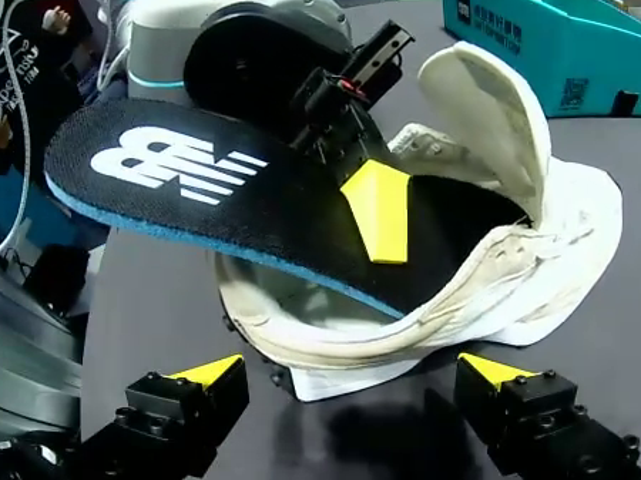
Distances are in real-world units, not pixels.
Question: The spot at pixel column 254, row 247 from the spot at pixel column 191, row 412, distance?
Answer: 5.1 cm

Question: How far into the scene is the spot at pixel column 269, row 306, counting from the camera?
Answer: 12.1 cm

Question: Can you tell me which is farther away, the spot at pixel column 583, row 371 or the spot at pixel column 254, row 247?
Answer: the spot at pixel column 583, row 371

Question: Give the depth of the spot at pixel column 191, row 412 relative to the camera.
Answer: 7.0 cm

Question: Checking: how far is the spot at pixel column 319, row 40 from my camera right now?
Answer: 13.8 cm

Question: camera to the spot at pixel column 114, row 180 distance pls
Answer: 6.7 cm

